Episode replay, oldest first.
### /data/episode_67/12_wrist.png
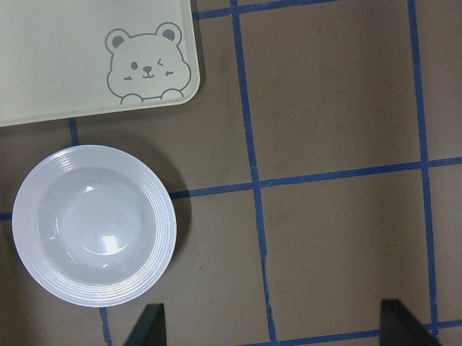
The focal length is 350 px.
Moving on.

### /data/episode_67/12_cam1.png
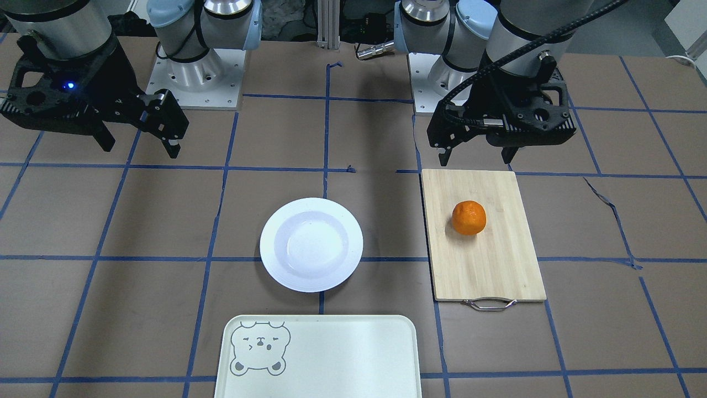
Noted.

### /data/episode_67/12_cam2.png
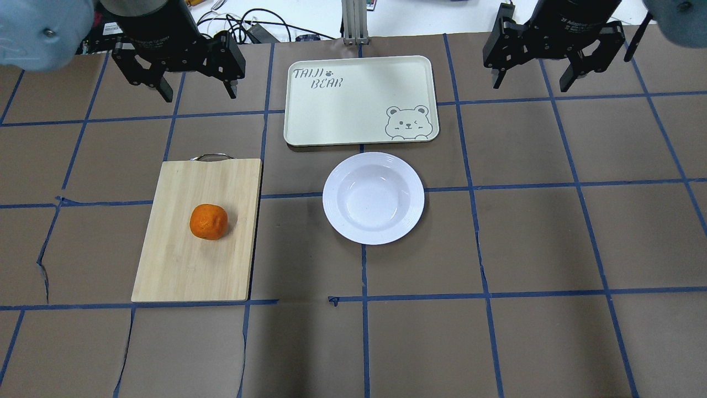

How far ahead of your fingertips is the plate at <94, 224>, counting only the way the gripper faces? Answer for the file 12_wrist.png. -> 336mm
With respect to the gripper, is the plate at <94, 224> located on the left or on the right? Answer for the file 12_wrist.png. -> left
